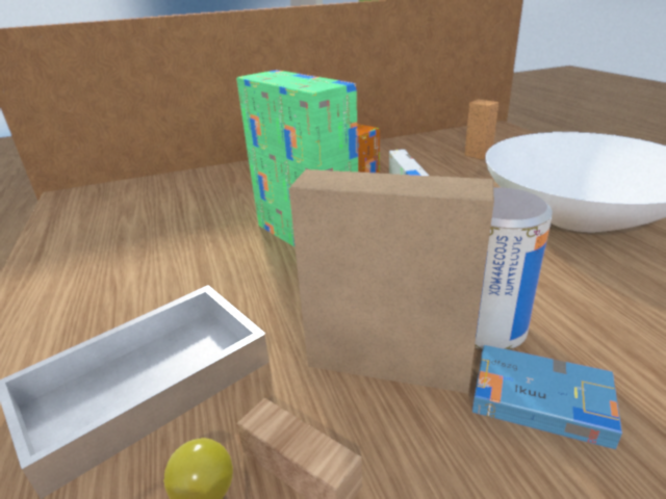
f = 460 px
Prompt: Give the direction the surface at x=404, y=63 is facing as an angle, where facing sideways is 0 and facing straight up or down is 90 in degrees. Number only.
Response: 0

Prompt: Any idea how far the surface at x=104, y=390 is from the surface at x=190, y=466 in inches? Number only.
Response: 5.5

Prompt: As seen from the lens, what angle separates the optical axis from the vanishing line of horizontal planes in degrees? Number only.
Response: 30

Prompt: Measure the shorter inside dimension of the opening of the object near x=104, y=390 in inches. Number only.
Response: 3.3

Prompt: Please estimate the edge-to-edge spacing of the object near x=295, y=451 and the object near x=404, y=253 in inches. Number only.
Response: 2.5

